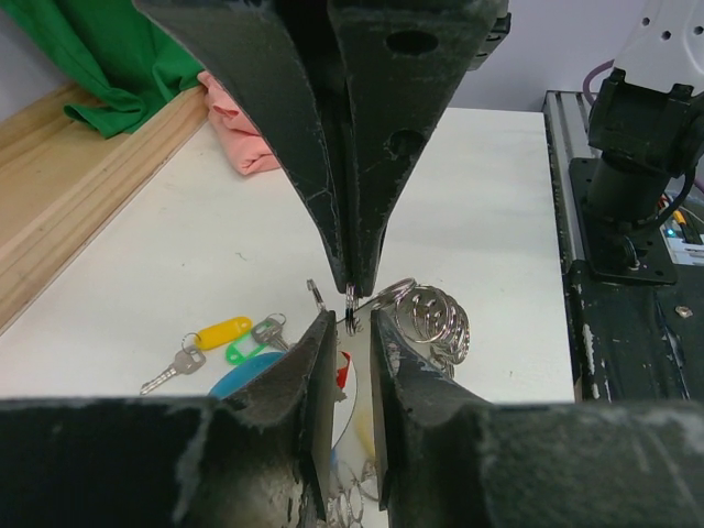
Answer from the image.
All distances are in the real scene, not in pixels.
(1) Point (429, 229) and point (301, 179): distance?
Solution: 34.9 centimeters
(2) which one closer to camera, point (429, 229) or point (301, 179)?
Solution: Point (301, 179)
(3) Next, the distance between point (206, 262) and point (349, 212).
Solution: 34.5 centimeters
